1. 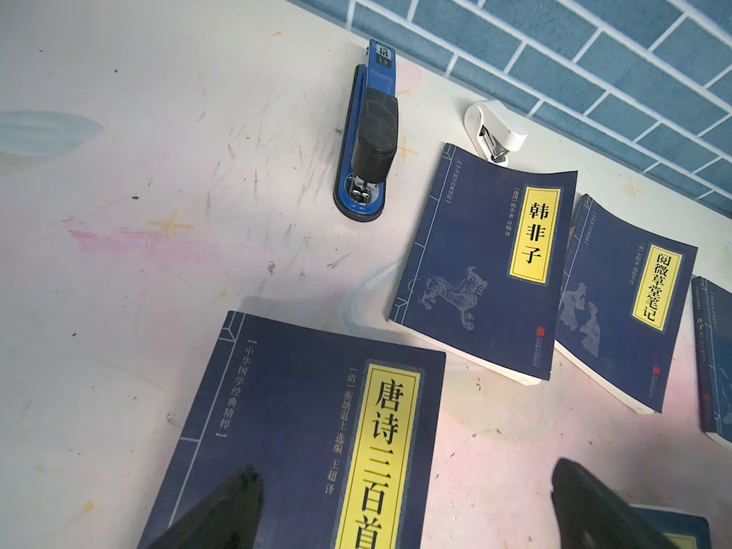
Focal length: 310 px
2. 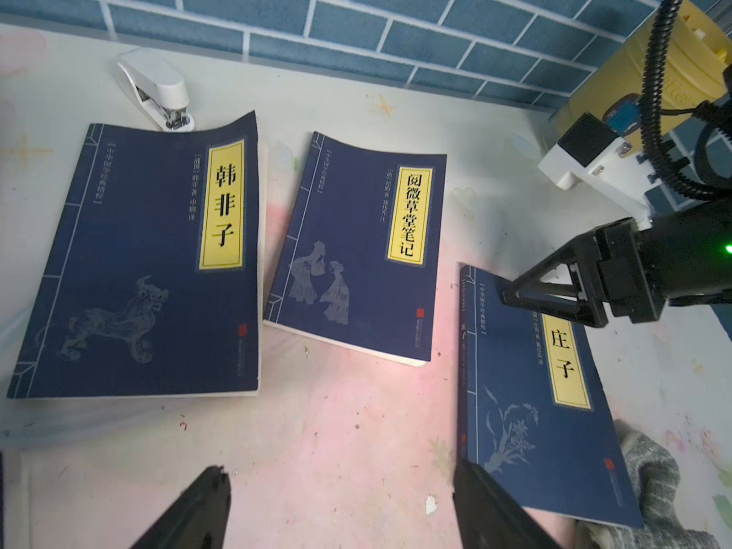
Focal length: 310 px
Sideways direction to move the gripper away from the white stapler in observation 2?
right
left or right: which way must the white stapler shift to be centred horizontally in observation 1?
left
